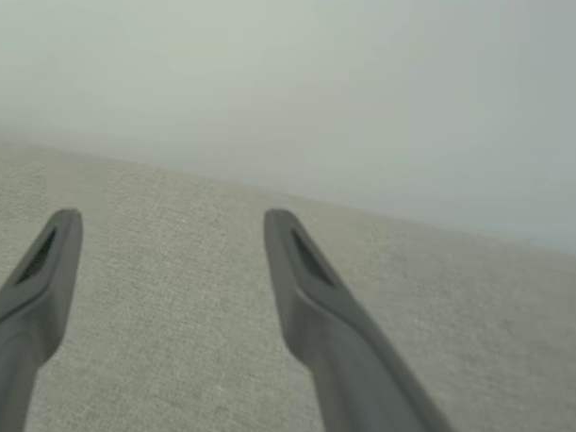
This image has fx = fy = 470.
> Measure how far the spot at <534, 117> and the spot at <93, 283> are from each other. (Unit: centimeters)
I get 41.6 centimeters.
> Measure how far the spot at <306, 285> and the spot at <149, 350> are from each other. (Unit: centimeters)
I get 16.1 centimeters.
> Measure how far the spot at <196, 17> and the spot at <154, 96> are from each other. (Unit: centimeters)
I get 10.4 centimeters.
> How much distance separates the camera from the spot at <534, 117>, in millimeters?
473 millimeters.
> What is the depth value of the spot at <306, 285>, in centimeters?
Maybe 8.6 centimeters.
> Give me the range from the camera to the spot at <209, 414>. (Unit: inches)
Its depth is about 7.9 inches.
